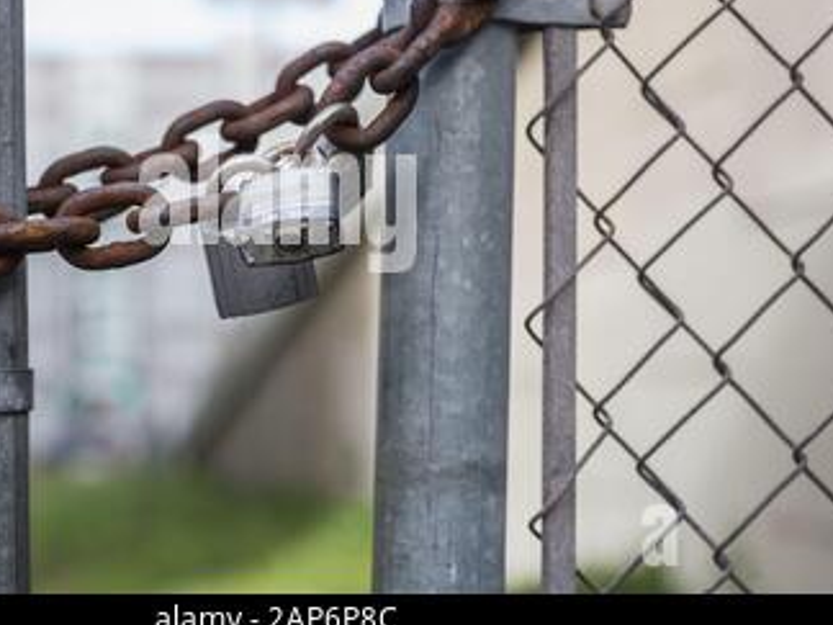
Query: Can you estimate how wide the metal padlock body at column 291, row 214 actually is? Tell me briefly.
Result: Around 4.6 centimetres across.
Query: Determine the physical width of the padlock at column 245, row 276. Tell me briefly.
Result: 4.9 centimetres, roughly.
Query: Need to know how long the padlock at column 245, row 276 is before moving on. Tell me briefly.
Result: 7.2 centimetres or so.
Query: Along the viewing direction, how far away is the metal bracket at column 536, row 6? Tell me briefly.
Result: It's 112.1 centimetres away.
